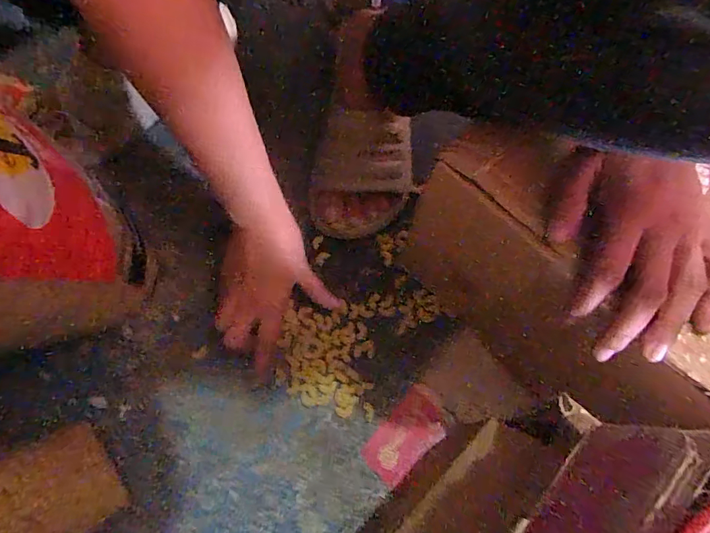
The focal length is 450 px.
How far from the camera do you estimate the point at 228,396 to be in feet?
1.384

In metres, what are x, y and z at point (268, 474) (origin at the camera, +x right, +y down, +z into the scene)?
(-0.077, 0.186, 0.401)

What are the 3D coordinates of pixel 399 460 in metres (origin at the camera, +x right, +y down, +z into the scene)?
(0.040, 0.174, 0.402)

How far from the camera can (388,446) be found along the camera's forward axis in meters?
0.407

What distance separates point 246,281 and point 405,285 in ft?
0.526

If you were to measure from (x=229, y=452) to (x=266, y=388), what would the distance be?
6.4cm

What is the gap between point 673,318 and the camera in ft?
0.786

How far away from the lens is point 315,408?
0.420 meters

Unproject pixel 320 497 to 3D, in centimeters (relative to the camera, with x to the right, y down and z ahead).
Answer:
(-3.1, 20.3, 39.4)

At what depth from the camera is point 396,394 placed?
42.4 centimetres

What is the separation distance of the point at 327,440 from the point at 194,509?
0.127 m

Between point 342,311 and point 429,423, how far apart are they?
0.133 meters

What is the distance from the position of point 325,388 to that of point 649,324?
274mm

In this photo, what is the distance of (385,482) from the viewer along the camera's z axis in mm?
396

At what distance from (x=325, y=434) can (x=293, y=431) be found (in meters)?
0.030

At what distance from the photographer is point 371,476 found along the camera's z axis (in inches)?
15.71

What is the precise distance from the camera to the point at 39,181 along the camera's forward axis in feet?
0.937

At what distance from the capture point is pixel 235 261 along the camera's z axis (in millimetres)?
387
